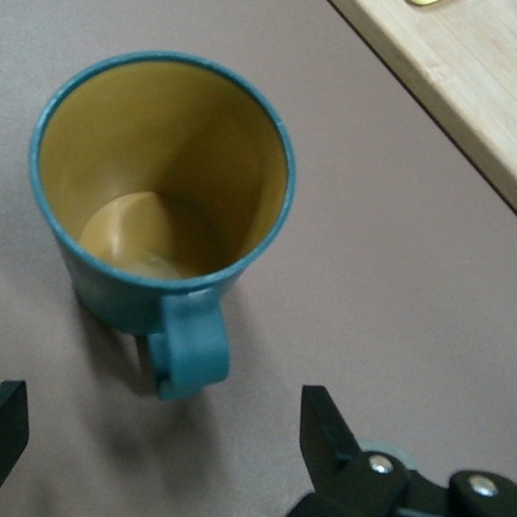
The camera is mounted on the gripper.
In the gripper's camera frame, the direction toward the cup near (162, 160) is up.
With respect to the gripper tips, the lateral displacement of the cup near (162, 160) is 0.005 meters left.
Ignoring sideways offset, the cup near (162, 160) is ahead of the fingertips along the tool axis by 0.061 meters.
